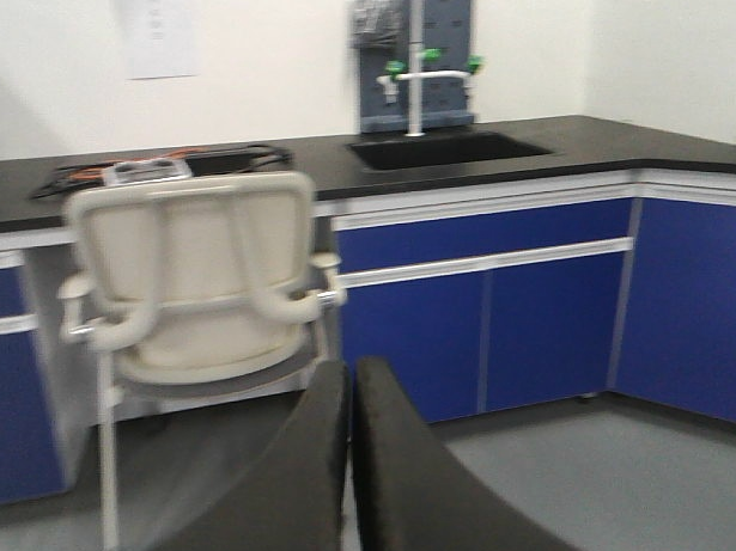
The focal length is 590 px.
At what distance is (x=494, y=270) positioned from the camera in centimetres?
150.3

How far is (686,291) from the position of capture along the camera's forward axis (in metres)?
1.54

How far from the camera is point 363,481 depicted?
0.10 m

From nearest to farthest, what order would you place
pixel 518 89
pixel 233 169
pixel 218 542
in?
pixel 218 542 < pixel 233 169 < pixel 518 89

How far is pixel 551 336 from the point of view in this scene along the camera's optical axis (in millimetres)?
1662

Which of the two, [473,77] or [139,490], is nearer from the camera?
[139,490]

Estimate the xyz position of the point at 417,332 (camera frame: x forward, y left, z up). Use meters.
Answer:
(1.522, -0.126, -0.147)

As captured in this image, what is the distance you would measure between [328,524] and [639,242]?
65.86 inches

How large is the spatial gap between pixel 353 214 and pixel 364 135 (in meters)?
0.64

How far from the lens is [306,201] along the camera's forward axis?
1020 mm

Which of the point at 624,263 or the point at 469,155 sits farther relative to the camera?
the point at 469,155

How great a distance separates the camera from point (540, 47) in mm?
2013

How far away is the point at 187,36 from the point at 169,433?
3.879 feet

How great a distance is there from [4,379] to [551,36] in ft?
6.21

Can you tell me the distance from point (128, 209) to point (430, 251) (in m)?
0.71

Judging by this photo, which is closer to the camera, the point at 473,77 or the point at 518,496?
the point at 518,496

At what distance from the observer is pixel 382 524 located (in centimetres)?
6.5

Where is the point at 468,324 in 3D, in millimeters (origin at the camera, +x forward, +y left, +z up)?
(1558, -263, -128)

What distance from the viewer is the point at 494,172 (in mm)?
1389

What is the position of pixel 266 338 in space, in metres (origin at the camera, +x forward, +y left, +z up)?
(1.223, 0.210, -0.131)

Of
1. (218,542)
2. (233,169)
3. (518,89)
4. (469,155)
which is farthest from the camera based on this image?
(518,89)

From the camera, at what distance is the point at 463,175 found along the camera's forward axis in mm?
1389

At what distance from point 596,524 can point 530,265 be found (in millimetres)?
626
